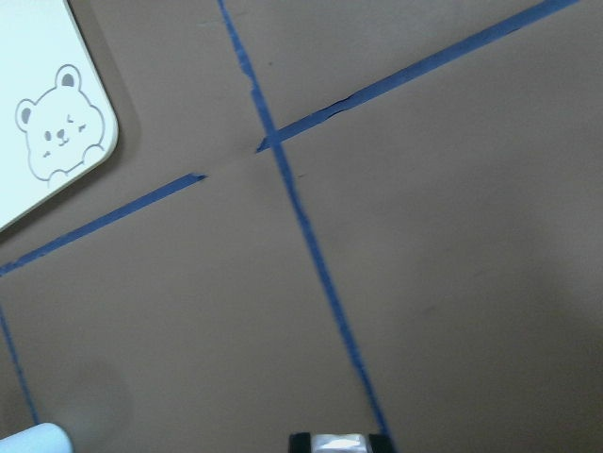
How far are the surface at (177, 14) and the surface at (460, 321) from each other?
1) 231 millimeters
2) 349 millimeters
2) 349 millimeters
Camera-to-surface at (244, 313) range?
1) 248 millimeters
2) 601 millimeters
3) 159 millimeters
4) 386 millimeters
4) 386 millimeters
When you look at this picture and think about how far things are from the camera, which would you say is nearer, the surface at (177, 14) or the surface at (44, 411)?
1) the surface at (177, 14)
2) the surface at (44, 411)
1) the surface at (177, 14)
